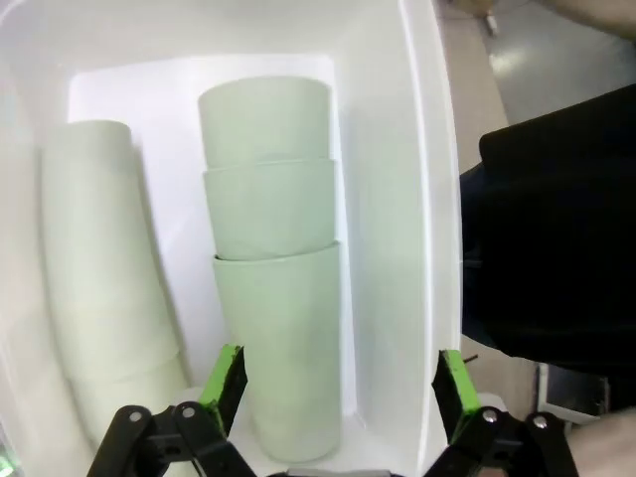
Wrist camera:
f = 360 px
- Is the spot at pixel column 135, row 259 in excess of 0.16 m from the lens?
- Yes
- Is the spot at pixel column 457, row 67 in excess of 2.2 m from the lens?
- No
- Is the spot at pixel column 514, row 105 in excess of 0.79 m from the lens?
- Yes
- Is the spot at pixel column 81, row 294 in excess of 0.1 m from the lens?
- Yes
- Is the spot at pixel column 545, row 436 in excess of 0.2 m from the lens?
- No
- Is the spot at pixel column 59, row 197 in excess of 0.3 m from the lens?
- No
